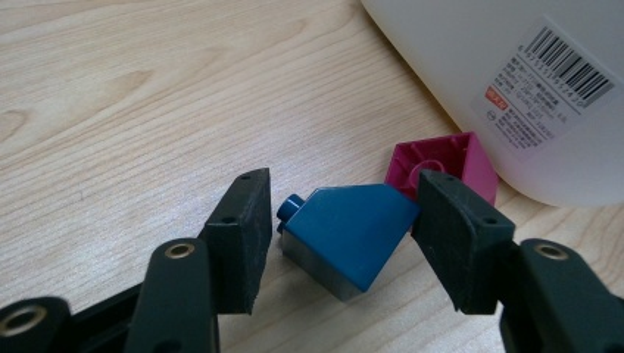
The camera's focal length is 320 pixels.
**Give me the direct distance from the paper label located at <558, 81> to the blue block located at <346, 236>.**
Going straight from the paper label located at <558, 81> to the blue block located at <346, 236> covers 0.077 meters.

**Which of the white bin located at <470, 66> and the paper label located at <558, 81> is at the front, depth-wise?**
Looking at the white bin located at <470, 66> and the paper label located at <558, 81>, the camera sits closer to the paper label.

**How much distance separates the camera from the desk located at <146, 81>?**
From where the picture was taken, the desk located at <146, 81> is about 0.144 meters away.

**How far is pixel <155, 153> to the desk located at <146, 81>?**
The vector from pixel <155, 153> to the desk located at <146, 81> has a length of 0.039 meters.

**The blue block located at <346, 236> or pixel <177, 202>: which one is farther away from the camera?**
Ranking the blue block located at <346, 236> and pixel <177, 202> by depth, the farther comes out as pixel <177, 202>.

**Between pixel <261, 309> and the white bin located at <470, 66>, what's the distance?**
distance from pixel <261, 309> to the white bin located at <470, 66> is roughly 0.115 meters

